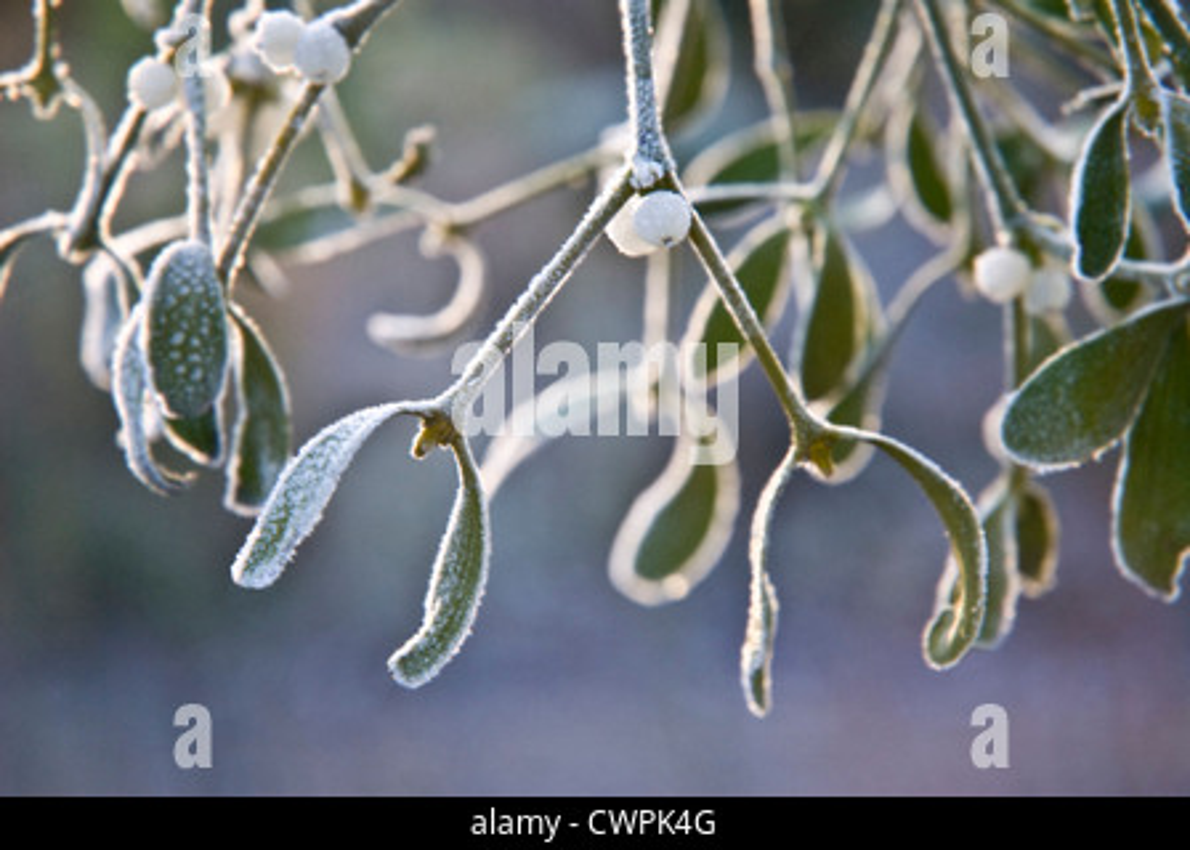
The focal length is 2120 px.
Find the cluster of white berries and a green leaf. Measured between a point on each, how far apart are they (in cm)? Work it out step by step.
Cluster of white berries: pixel (168, 86), depth ≈ 35.7 cm
Green leaf: pixel (763, 596), depth ≈ 32.7 cm
Offset in the image plane ≈ 12.8 cm
Depth offset = 35.7 − 32.7 = 3.0 cm
Distance = √(offset in the image plane² + depth offset²) = √(12.8² + 3.0²) = 13.1 cm
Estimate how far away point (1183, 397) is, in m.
0.37
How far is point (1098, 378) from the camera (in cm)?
36.3
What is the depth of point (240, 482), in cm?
36.7
